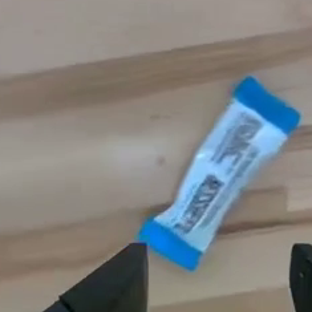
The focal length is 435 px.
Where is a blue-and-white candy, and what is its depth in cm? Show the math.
Location: (219, 187)
Edges: (165, 258), (274, 94)
Size in pixels = √((274 - 165)² + (258 - 94)²) = 197 px
True size ≈ 9.3 cm
Depth = focal length × true size / size in pixels = 435 × 9.3 / 197 = 20.5 cm
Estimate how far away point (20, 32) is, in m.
0.19
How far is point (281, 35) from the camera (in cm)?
19.5
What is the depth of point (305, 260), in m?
0.09
